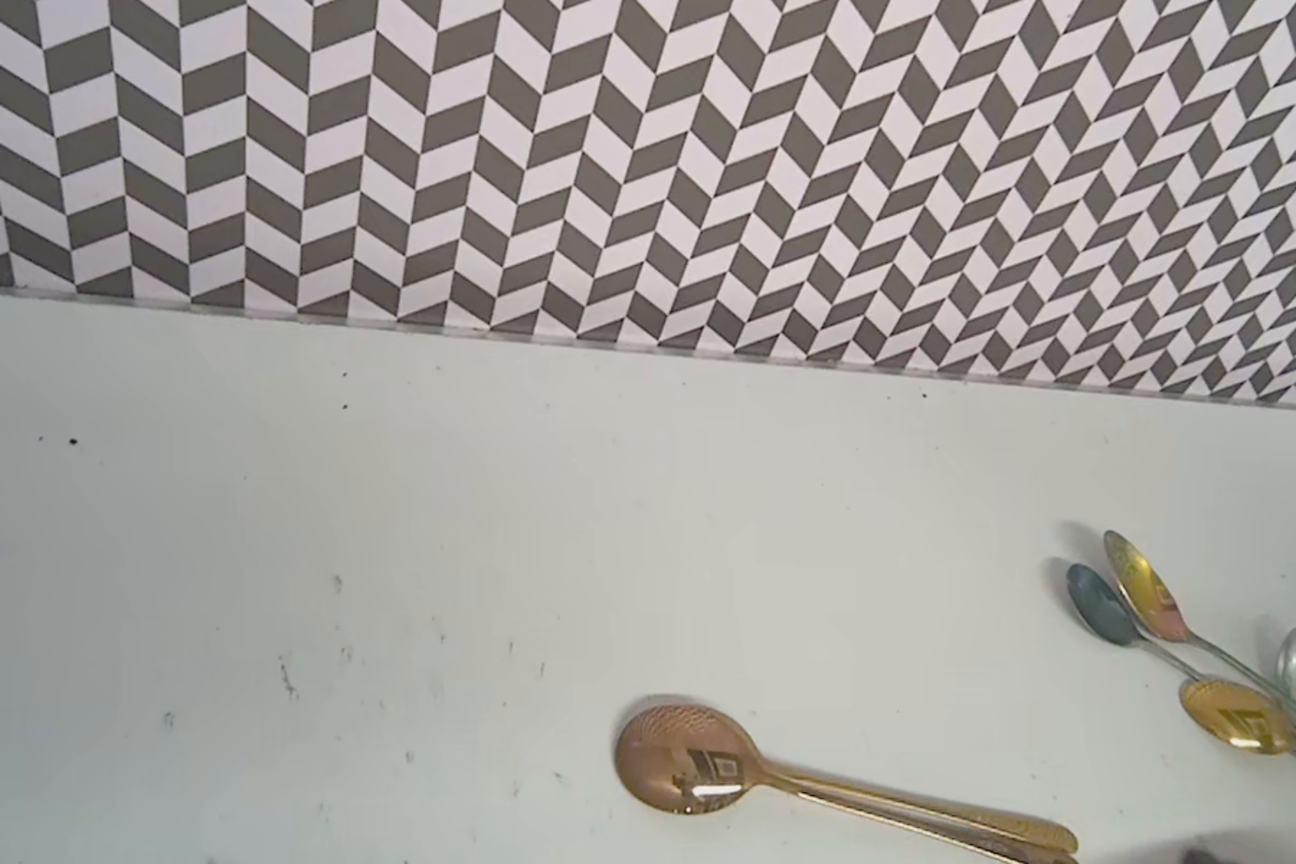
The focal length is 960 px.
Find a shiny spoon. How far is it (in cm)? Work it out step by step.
Pixel: (687, 756)
Edge pixels: (615, 745), (1064, 826)
Span in the image = √((1064 - 615)² + (826 - 745)²) = 456 px
Actual span ≈ 20.6 cm
Depth = focal length × actual span / span in the image = 960 × 20.6 / 456 = 43.4 cm
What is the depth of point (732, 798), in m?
0.394
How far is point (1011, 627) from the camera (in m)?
0.512
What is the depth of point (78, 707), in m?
0.351
